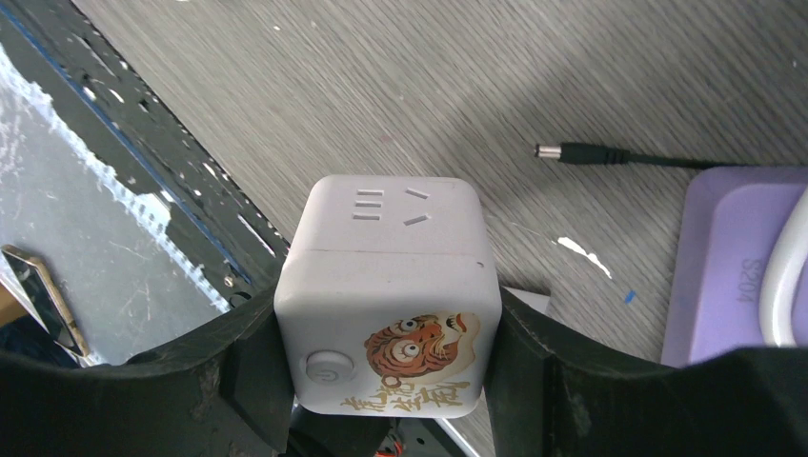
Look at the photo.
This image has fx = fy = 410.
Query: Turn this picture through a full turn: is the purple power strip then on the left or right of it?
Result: Right
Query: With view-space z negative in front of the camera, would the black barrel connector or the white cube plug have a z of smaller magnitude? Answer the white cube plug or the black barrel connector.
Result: The white cube plug
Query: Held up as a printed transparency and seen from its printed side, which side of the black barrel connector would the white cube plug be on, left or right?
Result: Left
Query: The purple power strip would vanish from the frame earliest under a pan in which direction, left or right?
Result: Left
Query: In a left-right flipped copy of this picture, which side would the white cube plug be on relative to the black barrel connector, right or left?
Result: Right
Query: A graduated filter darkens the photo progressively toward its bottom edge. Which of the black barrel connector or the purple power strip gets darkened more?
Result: The purple power strip
